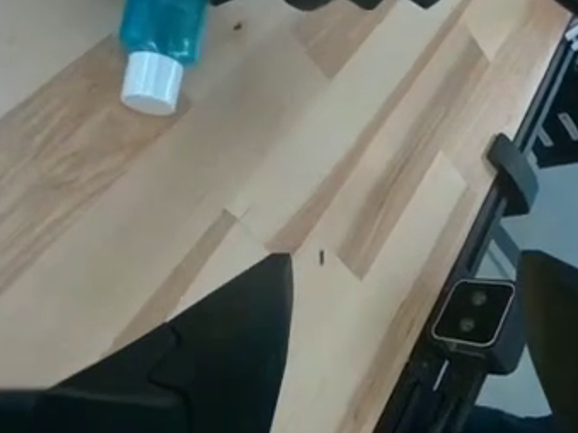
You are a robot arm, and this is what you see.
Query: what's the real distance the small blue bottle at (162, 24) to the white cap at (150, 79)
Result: 28 mm.
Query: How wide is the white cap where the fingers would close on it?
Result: 21 mm.
